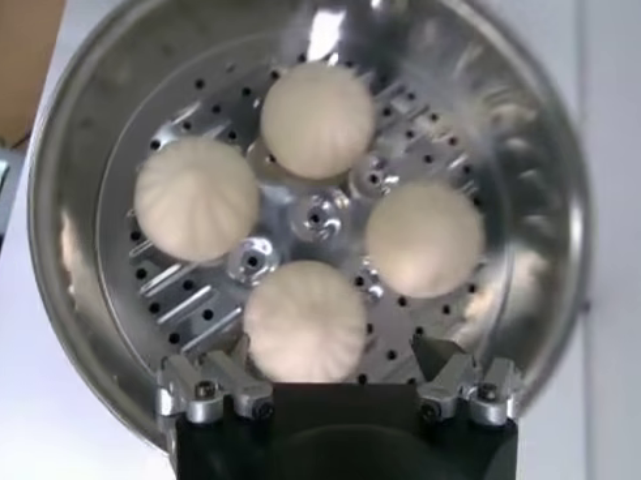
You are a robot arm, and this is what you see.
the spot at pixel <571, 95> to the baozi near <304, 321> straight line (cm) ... 48.2
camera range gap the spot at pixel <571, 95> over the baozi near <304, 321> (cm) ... 29.3
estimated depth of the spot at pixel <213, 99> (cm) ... 30.1
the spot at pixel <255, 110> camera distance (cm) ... 30.3
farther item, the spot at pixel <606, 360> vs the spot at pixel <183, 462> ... spot at pixel <606, 360>
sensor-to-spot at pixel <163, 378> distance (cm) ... 16.5
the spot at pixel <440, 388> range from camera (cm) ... 15.6
